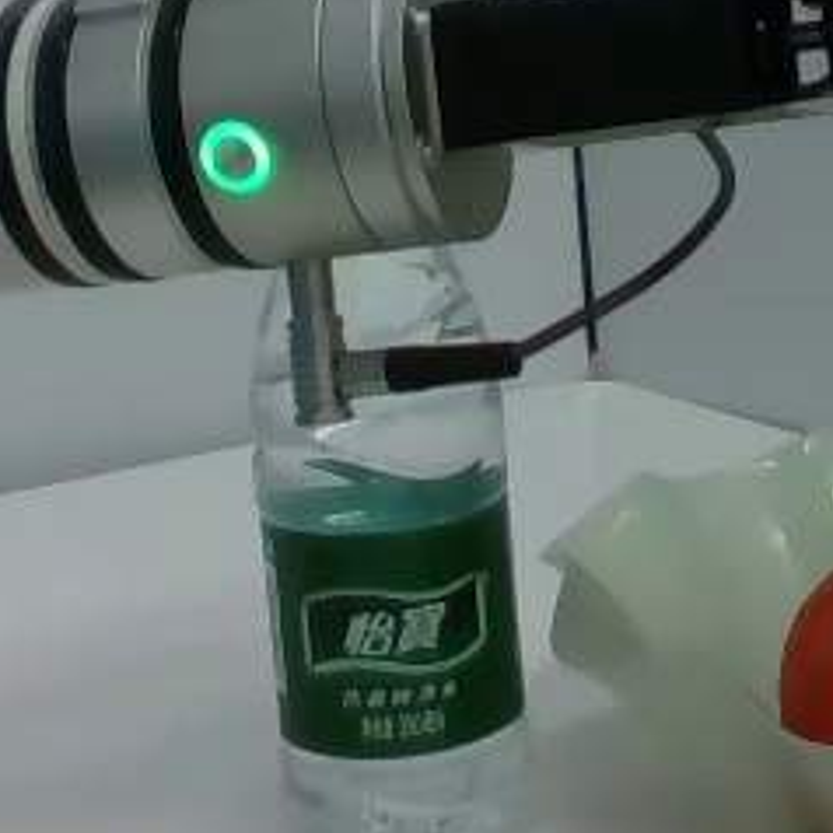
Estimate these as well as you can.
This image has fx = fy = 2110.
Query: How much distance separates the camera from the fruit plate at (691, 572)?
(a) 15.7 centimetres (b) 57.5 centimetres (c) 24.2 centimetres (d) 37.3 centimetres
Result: b
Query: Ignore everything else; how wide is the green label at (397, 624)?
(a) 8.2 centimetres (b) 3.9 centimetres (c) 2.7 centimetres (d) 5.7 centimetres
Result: d
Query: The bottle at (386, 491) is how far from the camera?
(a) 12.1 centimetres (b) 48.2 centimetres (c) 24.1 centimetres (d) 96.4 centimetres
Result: b
